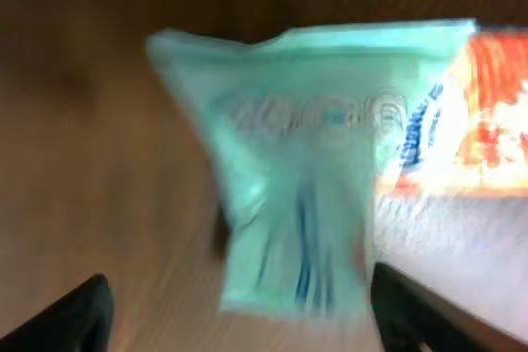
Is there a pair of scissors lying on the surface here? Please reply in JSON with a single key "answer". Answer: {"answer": "no"}
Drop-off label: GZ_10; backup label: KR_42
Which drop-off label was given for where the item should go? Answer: GZ_10
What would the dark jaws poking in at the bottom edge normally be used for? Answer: They are normally used to grip and pick up objects.
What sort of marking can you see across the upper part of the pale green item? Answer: It has a row of blurry, rounded, light-coloured lettering.
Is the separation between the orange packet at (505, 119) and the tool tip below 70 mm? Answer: no
